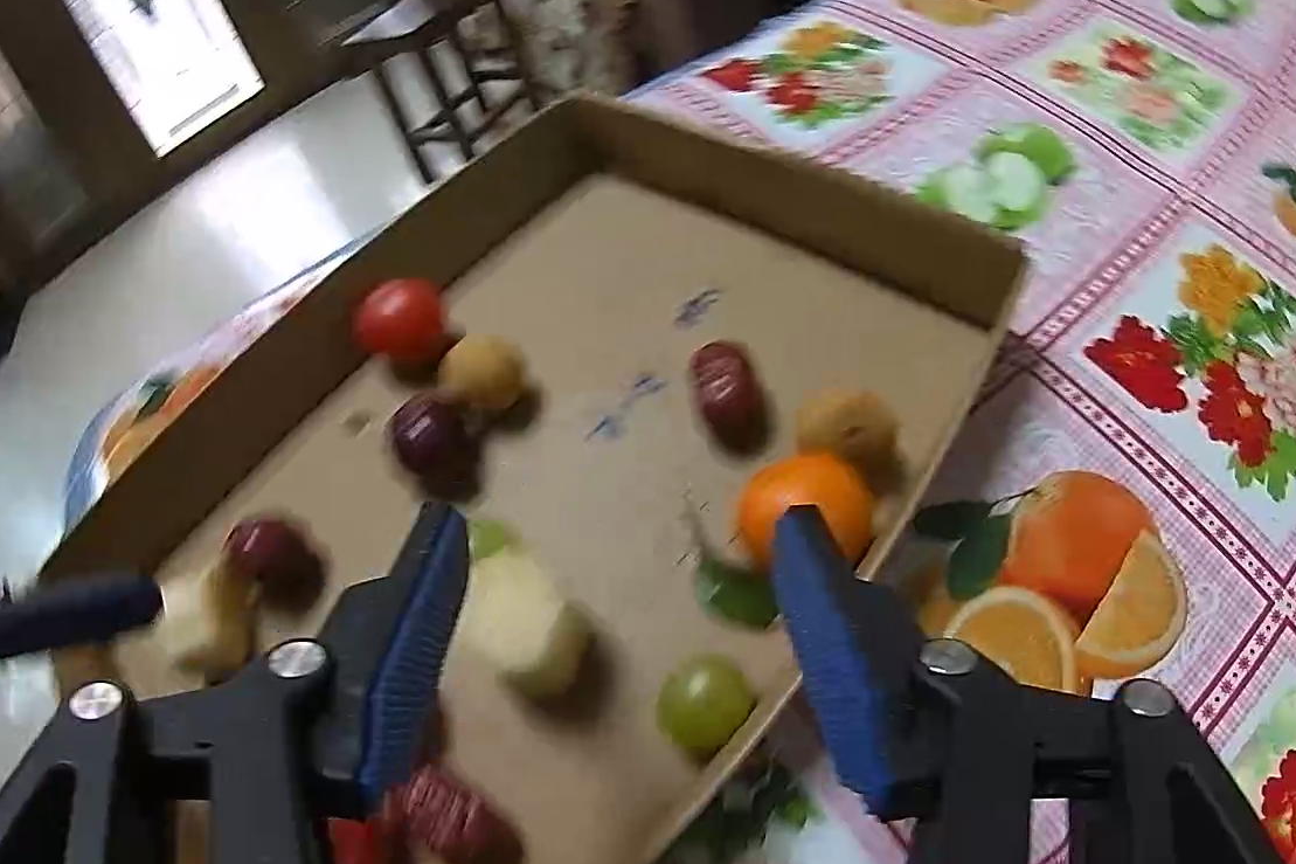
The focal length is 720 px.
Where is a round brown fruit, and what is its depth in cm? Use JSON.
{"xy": [483, 370], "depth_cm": 22.7}
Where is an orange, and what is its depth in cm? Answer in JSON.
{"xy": [1138, 619], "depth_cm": 14.5}
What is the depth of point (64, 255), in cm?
253.9
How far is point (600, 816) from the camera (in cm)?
14.9
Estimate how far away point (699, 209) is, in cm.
28.8
